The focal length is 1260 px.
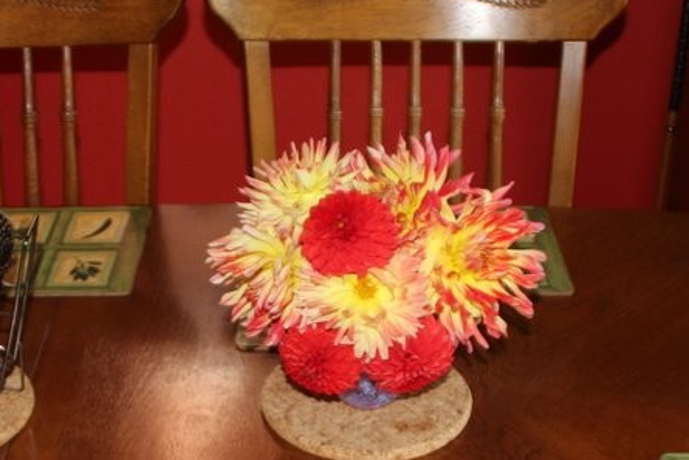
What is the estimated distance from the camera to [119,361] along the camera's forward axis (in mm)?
1294

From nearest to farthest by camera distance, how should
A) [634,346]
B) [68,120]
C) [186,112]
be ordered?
[634,346]
[68,120]
[186,112]

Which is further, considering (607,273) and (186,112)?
(186,112)

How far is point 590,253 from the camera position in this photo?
1509 millimetres

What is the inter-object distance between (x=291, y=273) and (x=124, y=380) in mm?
281

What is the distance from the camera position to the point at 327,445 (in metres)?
1.14

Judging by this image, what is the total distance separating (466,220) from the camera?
109cm

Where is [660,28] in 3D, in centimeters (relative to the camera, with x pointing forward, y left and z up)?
(260, -63, 40)

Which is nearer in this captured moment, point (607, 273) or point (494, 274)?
point (494, 274)

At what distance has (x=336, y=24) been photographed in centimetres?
167

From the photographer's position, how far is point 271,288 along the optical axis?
1078mm

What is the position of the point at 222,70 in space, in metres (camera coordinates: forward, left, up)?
(2.59, 0.25, 0.32)

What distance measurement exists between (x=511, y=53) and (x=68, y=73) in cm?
117

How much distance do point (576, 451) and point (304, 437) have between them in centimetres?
25

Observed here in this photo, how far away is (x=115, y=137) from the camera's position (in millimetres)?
2606

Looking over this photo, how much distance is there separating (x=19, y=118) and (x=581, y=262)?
149 cm

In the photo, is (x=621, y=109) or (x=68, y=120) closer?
(x=68, y=120)

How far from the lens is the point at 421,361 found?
110 centimetres

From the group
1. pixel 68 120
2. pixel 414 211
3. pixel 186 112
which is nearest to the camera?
pixel 414 211

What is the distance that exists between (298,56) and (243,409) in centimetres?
146

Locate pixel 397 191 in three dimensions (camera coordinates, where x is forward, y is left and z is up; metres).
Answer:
(1.10, -0.05, 0.03)

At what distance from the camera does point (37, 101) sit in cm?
267

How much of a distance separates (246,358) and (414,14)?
0.58m
